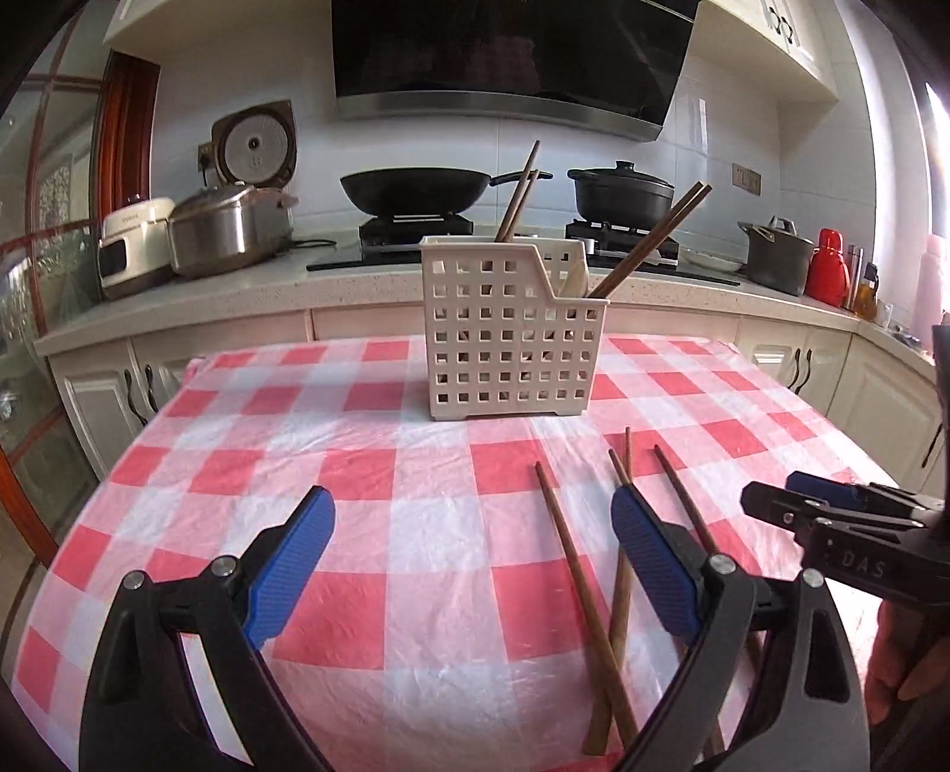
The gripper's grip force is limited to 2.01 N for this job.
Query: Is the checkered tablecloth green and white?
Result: No, the checkered tablecloth is red and white.
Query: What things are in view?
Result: In view are chopsticks, a perforated holder, a checkered tablecloth, a wok, pots, a stove, a range hood, cabinets, a red container and grippers.
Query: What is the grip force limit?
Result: The grip force limit is 2.01 N.
Query: From this photo, how wide is the white perforated plastic basket near (x=505, y=332)?
Result: roughly 14.2 cm
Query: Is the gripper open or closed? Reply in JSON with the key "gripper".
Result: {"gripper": "open"}
